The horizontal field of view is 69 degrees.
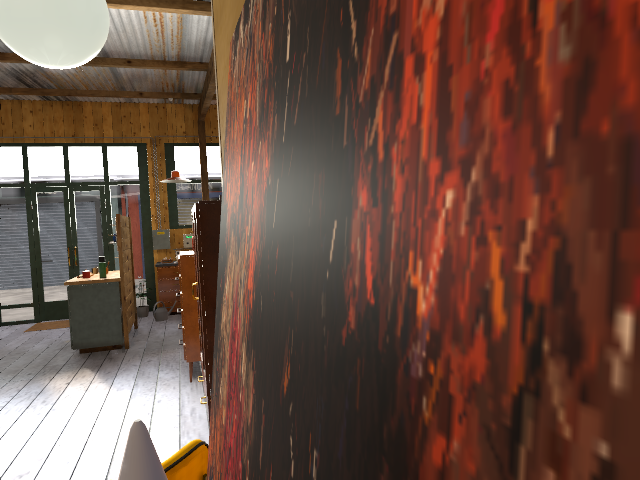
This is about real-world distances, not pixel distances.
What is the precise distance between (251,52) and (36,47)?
1.457 meters

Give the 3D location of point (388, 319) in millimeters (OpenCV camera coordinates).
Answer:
(37, 43, 250)

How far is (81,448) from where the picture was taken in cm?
301.1

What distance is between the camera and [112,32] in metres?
4.432

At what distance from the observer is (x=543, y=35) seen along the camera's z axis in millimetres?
155

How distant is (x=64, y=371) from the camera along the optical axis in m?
4.752

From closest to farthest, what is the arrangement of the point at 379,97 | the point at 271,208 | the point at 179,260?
the point at 379,97 < the point at 271,208 < the point at 179,260

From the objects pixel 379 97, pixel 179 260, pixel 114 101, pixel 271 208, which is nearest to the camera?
pixel 379 97

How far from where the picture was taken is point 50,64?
1833 mm

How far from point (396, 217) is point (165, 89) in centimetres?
756.0

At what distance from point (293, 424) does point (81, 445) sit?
3.294 metres

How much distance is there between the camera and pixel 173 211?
8.141 m

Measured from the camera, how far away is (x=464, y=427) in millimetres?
184

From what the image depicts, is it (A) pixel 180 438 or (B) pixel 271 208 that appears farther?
(A) pixel 180 438

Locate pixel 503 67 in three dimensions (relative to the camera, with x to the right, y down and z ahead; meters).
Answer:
(0.069, -0.065, 0.173)

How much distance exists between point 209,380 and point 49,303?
20.352 feet

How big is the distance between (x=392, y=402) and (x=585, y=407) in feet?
0.394

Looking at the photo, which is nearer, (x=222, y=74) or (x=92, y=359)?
(x=222, y=74)

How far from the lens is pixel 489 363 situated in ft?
0.565

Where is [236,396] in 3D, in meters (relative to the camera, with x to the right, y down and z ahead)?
(-0.126, 0.236, 0.697)

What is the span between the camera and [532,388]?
152 mm

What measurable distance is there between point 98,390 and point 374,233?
4543 mm

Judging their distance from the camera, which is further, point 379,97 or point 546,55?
point 379,97
